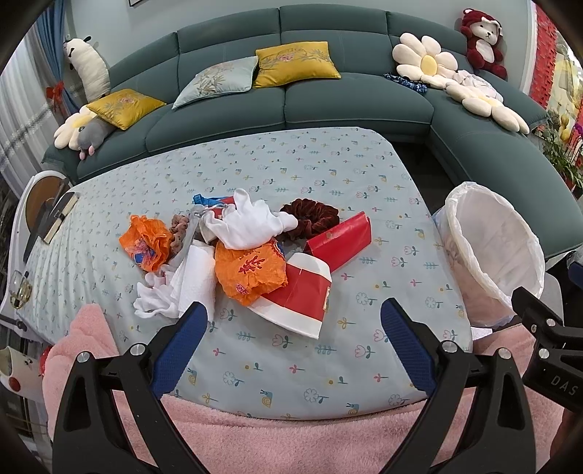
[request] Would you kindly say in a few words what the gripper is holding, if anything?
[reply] Nothing, it is empty
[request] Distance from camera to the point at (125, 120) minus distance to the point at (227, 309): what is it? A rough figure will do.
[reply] 618 mm
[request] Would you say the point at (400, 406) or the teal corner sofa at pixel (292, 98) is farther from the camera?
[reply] the teal corner sofa at pixel (292, 98)
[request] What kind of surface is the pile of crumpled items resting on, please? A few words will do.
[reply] A table with a paw-print cover
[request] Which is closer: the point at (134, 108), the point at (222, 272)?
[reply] the point at (222, 272)
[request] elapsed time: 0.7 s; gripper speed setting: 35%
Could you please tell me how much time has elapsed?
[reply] The elapsed time is 0.7 s.
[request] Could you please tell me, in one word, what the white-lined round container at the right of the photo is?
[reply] Bin
